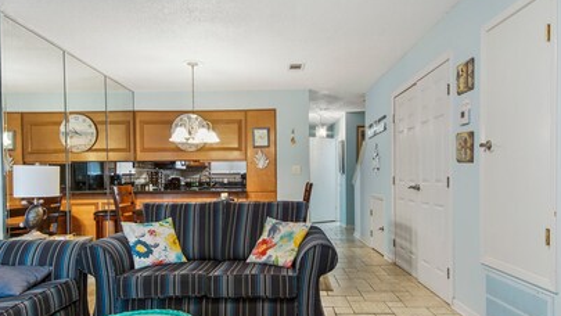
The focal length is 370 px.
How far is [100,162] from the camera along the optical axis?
5.19 metres

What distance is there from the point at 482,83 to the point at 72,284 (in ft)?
10.1

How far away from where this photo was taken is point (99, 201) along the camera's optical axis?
4.92m

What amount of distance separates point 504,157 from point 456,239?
92cm

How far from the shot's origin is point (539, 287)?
6.94 feet

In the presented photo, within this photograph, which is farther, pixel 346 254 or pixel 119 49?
pixel 346 254

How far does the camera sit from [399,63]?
15.1 feet

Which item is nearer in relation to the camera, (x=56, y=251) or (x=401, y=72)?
(x=56, y=251)

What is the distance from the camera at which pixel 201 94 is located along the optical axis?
19.5 ft

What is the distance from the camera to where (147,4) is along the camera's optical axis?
10.1ft

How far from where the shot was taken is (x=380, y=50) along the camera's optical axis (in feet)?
14.0

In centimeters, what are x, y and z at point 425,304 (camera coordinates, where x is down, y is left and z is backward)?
(128, -127, -323)

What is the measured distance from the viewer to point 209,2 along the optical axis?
120 inches

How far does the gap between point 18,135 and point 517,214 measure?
3960 millimetres

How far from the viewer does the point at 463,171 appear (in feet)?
9.84

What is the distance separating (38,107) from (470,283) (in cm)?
429

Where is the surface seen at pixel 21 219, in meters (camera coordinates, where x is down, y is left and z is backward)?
(0.53, 2.22, -3.10)

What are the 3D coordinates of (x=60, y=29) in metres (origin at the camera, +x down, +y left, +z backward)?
(-1.19, 2.07, -3.55)

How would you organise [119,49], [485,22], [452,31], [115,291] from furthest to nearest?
[119,49]
[452,31]
[485,22]
[115,291]

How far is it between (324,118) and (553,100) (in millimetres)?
6799

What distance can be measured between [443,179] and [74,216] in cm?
423

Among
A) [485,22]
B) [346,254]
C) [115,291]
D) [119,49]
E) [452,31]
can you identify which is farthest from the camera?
[346,254]
